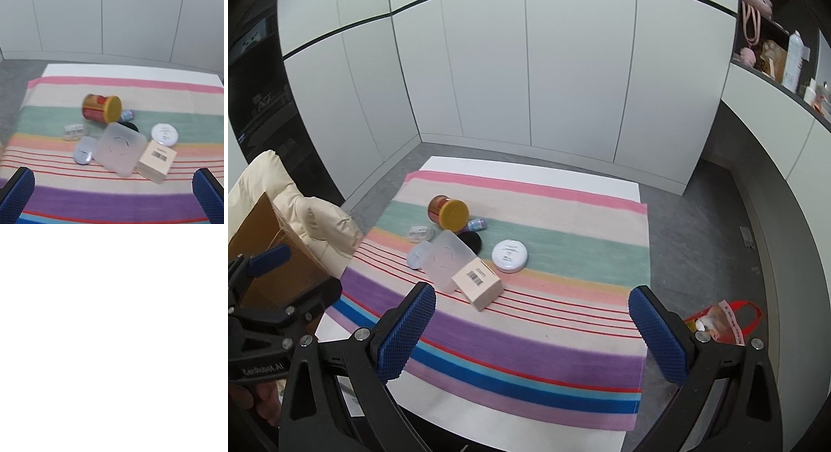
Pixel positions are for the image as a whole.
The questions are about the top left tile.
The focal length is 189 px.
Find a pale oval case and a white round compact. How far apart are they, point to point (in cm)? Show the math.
Pale oval case: at (85, 150), depth ≈ 34.5 cm
White round compact: at (164, 135), depth ≈ 36.5 cm
Gap in the image plane ≈ 15.8 cm
Depth gap = 36.5 − 34.5 = 2.0 cm
Total distance = √(gap in the image plane² + depth gap²) = √(15.8² + 2.0²) = 15.9 cm
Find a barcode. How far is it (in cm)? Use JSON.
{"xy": [159, 156], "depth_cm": 30.2}
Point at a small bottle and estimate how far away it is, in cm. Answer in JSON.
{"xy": [127, 115], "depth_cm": 39.5}
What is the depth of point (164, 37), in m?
1.09
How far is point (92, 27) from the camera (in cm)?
112.1
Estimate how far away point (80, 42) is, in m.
1.22
